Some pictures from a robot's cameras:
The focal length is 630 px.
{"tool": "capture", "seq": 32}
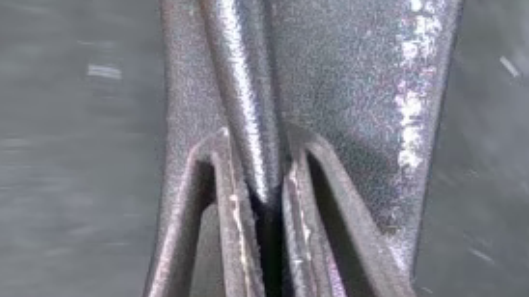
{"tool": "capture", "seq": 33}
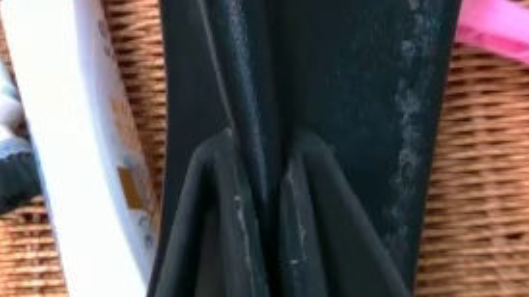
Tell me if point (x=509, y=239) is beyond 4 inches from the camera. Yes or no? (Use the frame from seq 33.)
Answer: Yes.
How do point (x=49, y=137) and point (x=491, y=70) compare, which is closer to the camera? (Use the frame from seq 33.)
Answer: Point (x=49, y=137) is closer to the camera.
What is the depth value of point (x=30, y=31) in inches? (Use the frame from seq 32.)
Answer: Close to 7.4 inches.
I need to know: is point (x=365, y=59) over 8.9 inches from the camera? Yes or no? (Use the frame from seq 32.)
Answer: No.
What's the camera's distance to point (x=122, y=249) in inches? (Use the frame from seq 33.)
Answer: Its depth is about 7.4 inches.
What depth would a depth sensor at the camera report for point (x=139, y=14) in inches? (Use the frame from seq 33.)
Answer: 9.7 inches, roughly.
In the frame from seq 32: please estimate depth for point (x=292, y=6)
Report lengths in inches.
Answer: 5.2 inches from the camera.
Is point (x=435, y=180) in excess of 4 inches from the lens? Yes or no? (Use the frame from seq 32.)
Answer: Yes.
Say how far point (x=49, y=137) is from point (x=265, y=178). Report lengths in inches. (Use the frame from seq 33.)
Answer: I'd say 4.5 inches.
